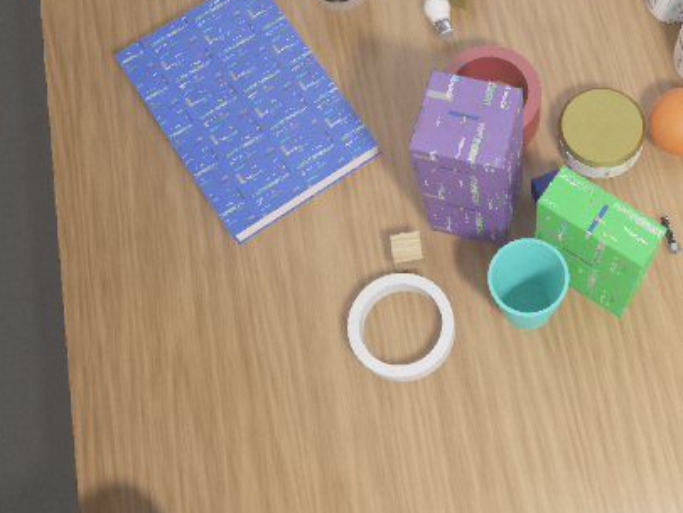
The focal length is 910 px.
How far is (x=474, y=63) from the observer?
878 mm

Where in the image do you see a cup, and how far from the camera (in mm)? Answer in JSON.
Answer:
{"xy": [528, 280], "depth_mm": 837}

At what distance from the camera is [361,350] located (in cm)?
83.1

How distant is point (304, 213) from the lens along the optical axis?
2.976ft

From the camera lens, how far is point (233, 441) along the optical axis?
853 mm

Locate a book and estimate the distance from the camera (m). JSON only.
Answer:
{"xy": [247, 107], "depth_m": 0.928}

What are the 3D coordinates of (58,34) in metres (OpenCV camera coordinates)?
(-0.292, -0.233, 1.018)

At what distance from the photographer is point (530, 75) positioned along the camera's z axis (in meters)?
0.85

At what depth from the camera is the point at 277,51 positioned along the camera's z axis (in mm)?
941

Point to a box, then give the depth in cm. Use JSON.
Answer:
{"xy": [597, 238], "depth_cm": 67.4}

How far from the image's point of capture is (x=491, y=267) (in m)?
0.76

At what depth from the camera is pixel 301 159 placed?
2.954 feet

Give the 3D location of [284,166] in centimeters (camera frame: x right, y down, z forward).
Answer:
(-5.4, -8.7, 90.2)
